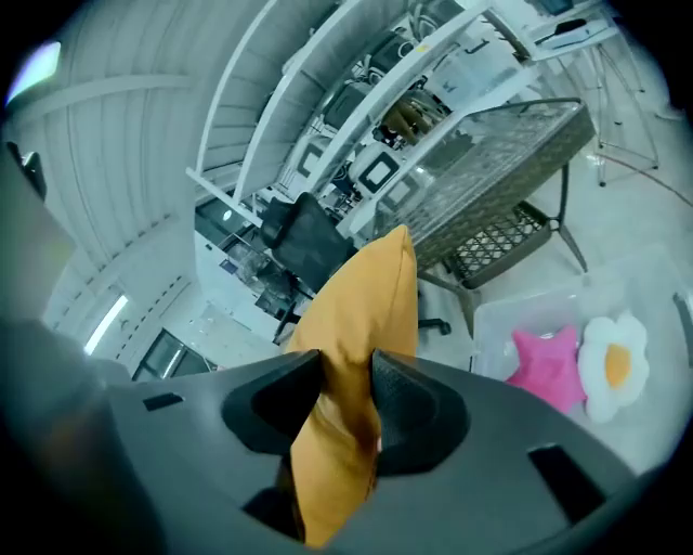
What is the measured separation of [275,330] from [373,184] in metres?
3.578

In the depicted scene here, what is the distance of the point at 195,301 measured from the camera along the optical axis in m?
2.960

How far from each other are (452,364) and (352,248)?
2.554 ft

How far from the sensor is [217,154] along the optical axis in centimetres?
89.9

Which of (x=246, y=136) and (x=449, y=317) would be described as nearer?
(x=449, y=317)

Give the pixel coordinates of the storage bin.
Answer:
[501,320]

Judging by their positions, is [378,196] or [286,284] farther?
[286,284]

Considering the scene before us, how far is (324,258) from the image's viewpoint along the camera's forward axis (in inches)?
37.81

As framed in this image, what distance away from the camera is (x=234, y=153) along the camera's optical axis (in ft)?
3.539

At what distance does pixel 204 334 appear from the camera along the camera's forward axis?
8.154ft

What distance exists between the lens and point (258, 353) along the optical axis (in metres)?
2.971

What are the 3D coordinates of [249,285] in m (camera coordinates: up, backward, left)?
(-0.292, -4.006, 2.589)

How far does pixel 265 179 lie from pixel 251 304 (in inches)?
120.35

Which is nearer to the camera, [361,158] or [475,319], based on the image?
[475,319]

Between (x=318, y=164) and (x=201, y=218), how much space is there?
20.018 ft

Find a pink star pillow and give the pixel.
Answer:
[546,363]

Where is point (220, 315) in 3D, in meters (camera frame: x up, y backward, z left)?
(-0.857, -2.858, 2.616)

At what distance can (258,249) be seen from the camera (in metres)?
5.137

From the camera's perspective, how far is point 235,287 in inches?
146.73
